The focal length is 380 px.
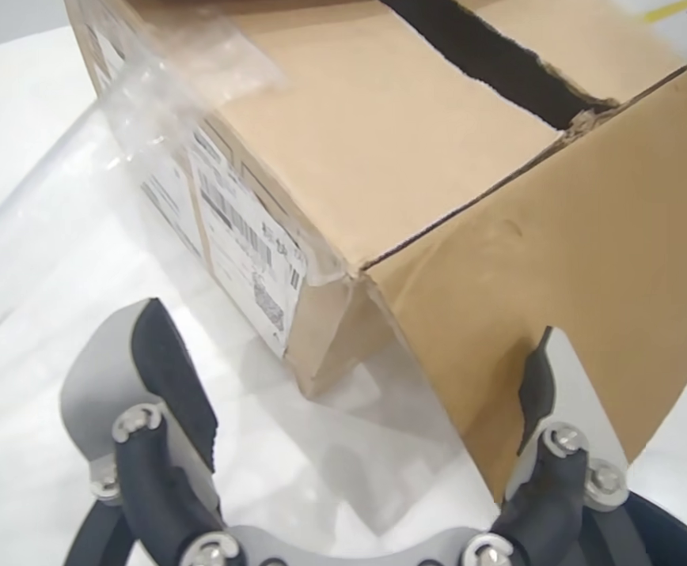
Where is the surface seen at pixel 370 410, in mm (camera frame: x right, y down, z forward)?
(18, 86, 249)

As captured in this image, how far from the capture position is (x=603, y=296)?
153mm

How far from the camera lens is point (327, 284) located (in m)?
0.126

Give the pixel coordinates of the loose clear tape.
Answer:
(184, 68)

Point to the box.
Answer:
(232, 252)

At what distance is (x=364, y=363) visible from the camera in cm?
26.4

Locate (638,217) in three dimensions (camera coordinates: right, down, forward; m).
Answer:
(0.140, -0.031, 0.175)

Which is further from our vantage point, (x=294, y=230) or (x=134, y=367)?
(x=294, y=230)

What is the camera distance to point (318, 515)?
213 mm

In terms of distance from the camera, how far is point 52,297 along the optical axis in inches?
9.82

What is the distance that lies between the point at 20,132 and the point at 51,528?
30.0cm

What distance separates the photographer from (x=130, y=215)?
28.9 centimetres

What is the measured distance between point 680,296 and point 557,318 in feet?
0.318

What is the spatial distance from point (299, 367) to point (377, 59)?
0.151 metres

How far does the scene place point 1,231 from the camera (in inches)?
10.40

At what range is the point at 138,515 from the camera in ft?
0.212

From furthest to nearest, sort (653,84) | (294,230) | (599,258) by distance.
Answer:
(653,84)
(599,258)
(294,230)

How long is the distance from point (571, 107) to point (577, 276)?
126 millimetres
